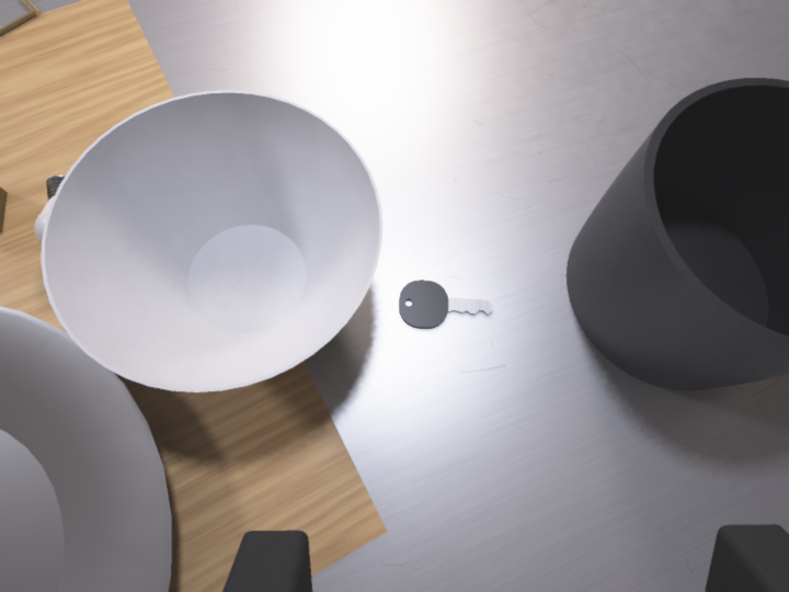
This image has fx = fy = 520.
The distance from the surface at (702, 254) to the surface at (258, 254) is 0.251 m.
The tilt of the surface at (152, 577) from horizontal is 19 deg.
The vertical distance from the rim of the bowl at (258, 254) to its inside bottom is 0.059 m.
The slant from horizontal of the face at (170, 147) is 59 deg.
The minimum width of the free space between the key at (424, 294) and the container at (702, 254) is 0.044 m.
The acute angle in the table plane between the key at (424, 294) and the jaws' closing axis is 3 deg.
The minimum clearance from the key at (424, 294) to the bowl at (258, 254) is 0.042 m.
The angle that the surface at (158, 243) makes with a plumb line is 38 deg.
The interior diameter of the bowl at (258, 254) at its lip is 0.139 m.
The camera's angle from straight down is 20 deg.
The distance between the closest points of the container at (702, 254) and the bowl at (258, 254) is 0.101 m.
